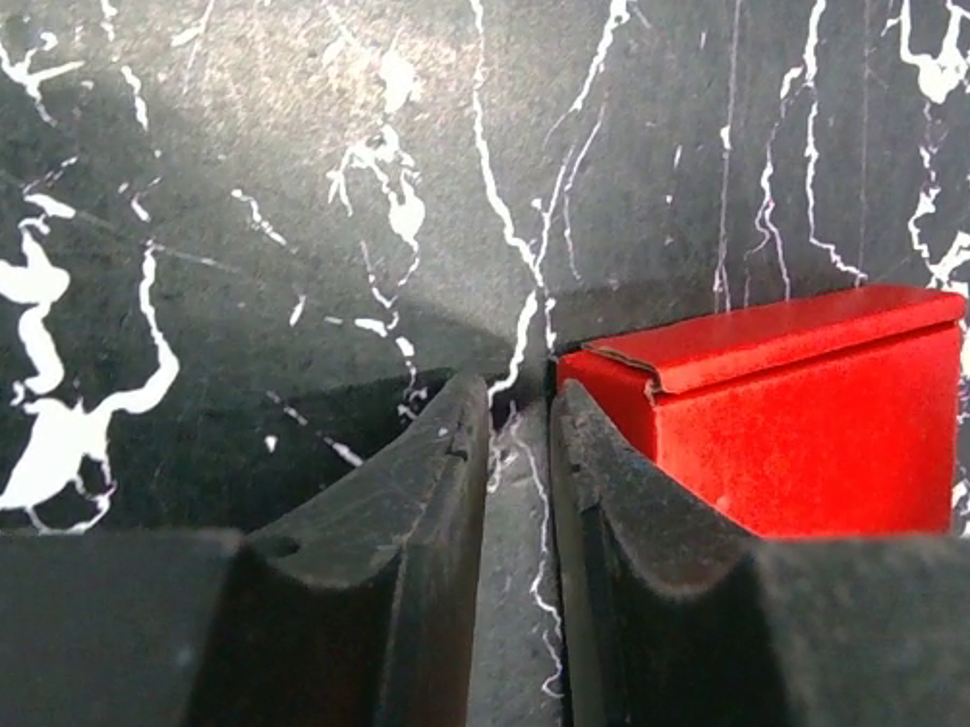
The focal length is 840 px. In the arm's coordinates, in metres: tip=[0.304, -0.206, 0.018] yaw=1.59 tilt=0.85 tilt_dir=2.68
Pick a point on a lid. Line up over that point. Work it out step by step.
Lid: at (704, 350)
Where the gripper would land: (503, 389)
Gap right in the picture ≈ 0.028 m
Gap up in the picture ≈ 0.008 m
Picture right, in the arm's axes = (cos(yaw), sin(yaw)) = (cos(1.59), sin(1.59)) = (-0.019, 1.000)
Picture up, in the arm's axes = (-sin(yaw), cos(yaw)) = (-1.000, -0.019)
Move = gap right · picture right + gap up · picture up = 0.028 · (-0.019, 1.000) + 0.008 · (-1.000, -0.019) = (-0.009, 0.028) m
Goal = tip + move = (0.304, -0.206) + (-0.009, 0.028) = (0.295, -0.178) m
Distance to move = √((-0.009)² + 0.028²) = 0.029 m
Already lined up (within 0.02 m)? 0.029 ≥ 0.02, so no
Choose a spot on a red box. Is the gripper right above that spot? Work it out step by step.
Red box: at (785, 403)
Where the gripper would land: (503, 389)
Gap right in the picture ≈ 0.043 m
Gap up in the picture ≈ -0.001 m
Picture right, in the arm's axes = (cos(yaw), sin(yaw)) = (cos(1.59), sin(1.59)) = (-0.019, 1.000)
Picture up, in the arm's axes = (-sin(yaw), cos(yaw)) = (-1.000, -0.019)
Move = gap right · picture right + gap up · picture up = 0.043 · (-0.019, 1.000) + (-0.001) · (-1.000, -0.019) = (0.000, 0.043) m
Goal = tip + move = (0.304, -0.206) + (0.000, 0.043) = (0.304, -0.163) m
Distance to move = √(0.000² + 0.043²) = 0.043 m
Lined up (within 0.02 m)? 0.043 ≥ 0.02, so no
